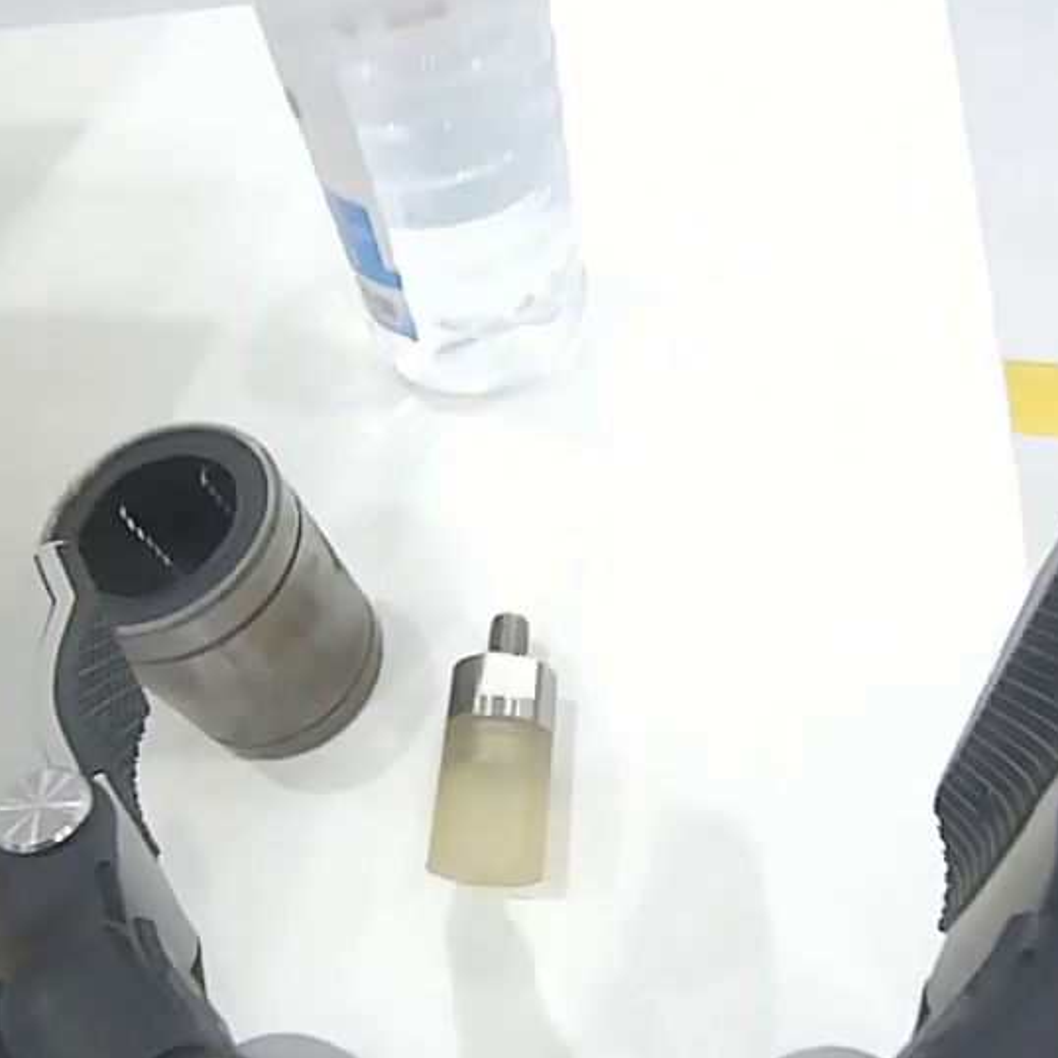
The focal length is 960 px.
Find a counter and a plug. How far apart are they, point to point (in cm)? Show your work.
Counter: at (779, 181), depth ≈ 32.9 cm
Plug: at (502, 769), depth ≈ 20.7 cm
Difference in the image plane ≈ 18.2 cm
Depth difference = 32.9 − 20.7 = 12.2 cm
Total distance = √(difference in the image plane² + depth difference²) = √(18.2² + 12.2²) = 21.9 cm
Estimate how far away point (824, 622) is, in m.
0.23
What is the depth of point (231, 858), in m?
0.22
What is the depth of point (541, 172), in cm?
24.6
